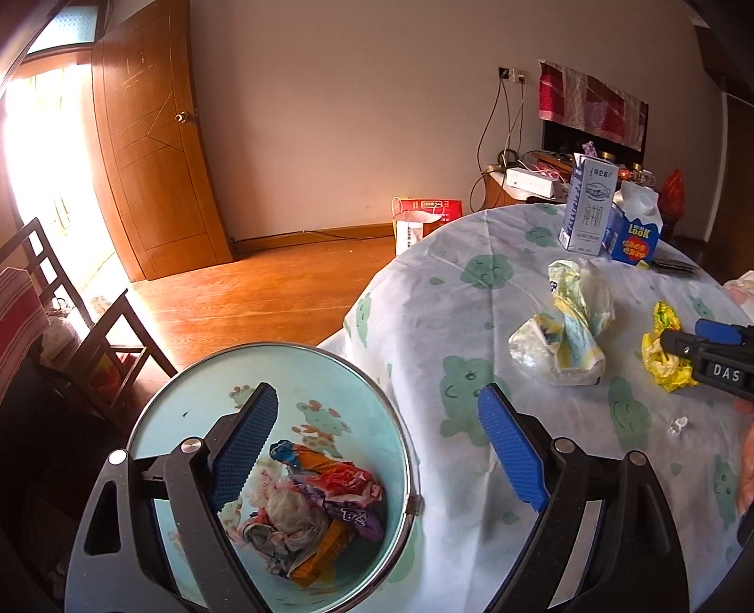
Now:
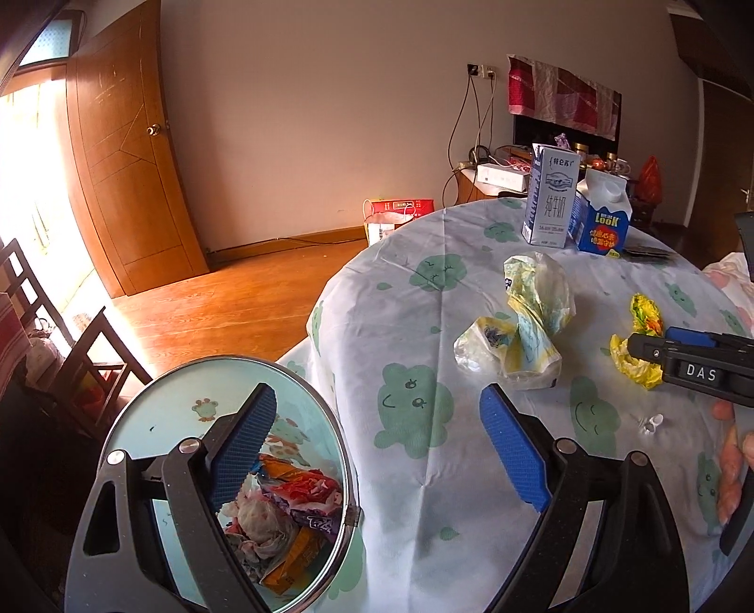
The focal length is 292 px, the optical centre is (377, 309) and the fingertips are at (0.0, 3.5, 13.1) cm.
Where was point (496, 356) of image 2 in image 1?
[551, 351]
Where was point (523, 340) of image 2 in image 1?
[570, 340]
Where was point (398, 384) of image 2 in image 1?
[458, 375]
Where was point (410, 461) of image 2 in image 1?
[474, 449]
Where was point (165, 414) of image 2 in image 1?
[199, 400]
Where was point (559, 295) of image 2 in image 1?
[601, 300]
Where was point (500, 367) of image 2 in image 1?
[554, 363]
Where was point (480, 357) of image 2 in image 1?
[536, 353]
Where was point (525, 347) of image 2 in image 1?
[572, 346]
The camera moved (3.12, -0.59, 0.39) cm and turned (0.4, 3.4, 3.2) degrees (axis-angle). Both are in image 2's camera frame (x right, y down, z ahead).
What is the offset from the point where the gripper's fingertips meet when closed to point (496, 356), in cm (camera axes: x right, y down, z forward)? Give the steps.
Match in image 1: (551, 351)
Lens distortion: too large to triangulate
Depth by eye ≈ 16.2 cm
Right of the camera ≈ 7.1 cm
Down from the camera ≈ 2.7 cm
Offset = (right, down, depth) − fingertips = (7.1, 2.7, 16.2) − (0.0, 3.5, 13.1) = (7.1, -0.8, 3.1) cm
Between the fingers? no
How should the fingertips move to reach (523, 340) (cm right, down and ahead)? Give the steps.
Match in image 1: (570, 340)
Lens distortion: too large to triangulate
Depth by eye ≈ 18.6 cm
Right of the camera ≈ 10.3 cm
Down from the camera ≈ 2.2 cm
Offset = (right, down, depth) − fingertips = (10.3, 2.2, 18.6) − (0.0, 3.5, 13.1) = (10.3, -1.3, 5.5) cm
Between the fingers? no
